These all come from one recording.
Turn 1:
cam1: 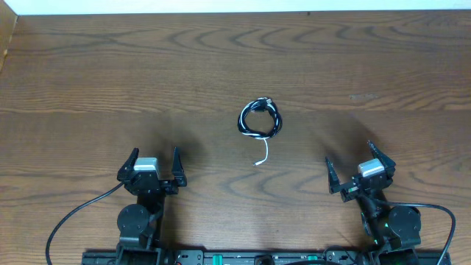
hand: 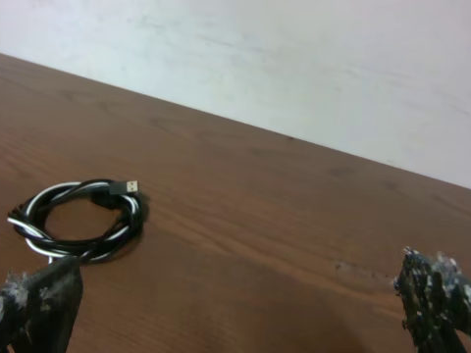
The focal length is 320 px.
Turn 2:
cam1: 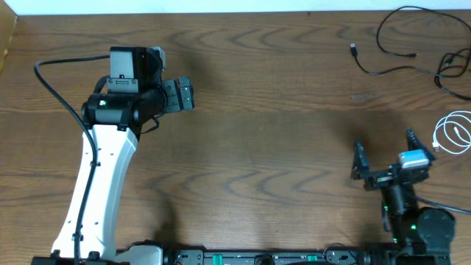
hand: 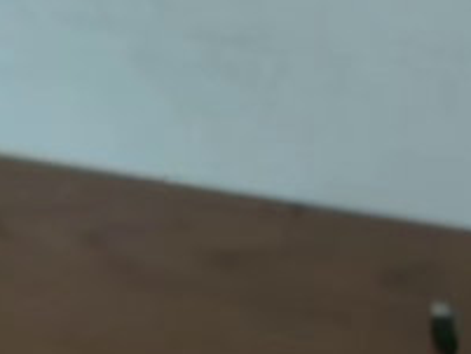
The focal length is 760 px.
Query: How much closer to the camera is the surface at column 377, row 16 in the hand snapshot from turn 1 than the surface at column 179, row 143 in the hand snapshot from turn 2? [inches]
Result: 8.0 inches
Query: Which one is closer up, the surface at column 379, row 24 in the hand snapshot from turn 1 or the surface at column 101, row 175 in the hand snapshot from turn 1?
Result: the surface at column 101, row 175 in the hand snapshot from turn 1
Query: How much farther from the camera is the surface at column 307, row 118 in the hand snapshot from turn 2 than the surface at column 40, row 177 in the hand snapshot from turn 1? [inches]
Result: 10.0 inches
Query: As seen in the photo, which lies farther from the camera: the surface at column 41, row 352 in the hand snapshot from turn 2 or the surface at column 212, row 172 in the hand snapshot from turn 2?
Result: the surface at column 212, row 172 in the hand snapshot from turn 2
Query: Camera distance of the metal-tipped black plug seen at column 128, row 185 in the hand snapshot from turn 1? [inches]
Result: about 13.9 inches
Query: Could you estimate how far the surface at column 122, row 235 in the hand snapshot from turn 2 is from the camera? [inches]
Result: about 24.1 inches
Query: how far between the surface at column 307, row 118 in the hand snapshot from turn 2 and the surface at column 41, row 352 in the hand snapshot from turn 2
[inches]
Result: about 11.1 inches
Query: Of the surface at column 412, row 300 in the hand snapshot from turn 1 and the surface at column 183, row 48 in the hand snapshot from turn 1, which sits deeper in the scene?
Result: the surface at column 183, row 48 in the hand snapshot from turn 1
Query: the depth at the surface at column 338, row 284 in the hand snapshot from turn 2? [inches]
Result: about 22.2 inches
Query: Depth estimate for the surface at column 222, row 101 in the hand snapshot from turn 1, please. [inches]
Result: about 24.3 inches
